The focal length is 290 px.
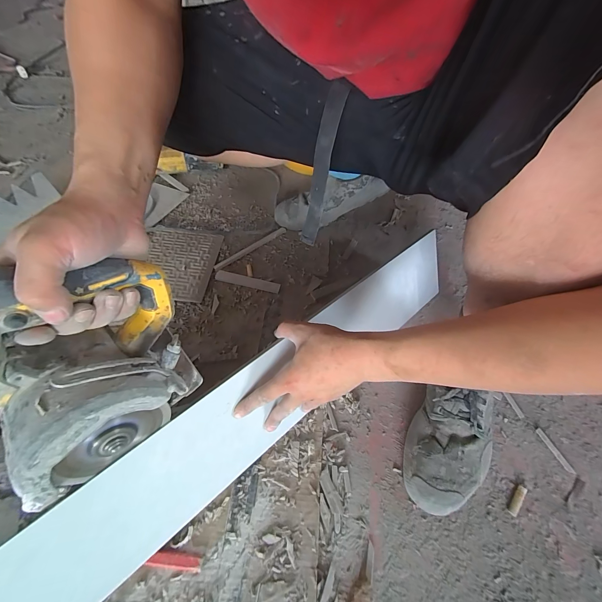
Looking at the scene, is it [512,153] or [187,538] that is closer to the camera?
[512,153]

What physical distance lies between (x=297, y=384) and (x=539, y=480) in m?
0.36

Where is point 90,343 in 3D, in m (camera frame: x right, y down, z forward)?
(-0.184, 0.039, 0.264)

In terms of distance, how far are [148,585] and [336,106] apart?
587mm

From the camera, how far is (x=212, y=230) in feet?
2.13

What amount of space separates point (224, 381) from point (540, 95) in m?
0.33

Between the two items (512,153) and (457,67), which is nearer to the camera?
(512,153)

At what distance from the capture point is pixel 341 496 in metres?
0.36

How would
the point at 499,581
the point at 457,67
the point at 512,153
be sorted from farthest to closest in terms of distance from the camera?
1. the point at 499,581
2. the point at 457,67
3. the point at 512,153

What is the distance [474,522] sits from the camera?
340 mm

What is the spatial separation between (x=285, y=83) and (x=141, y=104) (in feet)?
0.60

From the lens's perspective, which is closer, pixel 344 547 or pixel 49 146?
pixel 344 547

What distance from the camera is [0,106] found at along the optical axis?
1056 millimetres

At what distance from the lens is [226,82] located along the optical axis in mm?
381

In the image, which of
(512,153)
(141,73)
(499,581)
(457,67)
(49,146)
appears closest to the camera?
(512,153)

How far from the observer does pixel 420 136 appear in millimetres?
309

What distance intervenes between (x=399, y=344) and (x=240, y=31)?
1.316 ft

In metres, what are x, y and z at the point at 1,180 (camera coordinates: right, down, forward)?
(-0.734, -0.293, 0.768)

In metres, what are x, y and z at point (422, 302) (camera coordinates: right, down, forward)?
(0.227, 0.006, 0.533)

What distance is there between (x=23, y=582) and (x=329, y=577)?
29.3 centimetres

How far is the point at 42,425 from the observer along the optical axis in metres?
0.21

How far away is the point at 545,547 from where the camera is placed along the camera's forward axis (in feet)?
1.06

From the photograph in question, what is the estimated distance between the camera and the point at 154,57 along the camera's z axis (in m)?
0.28
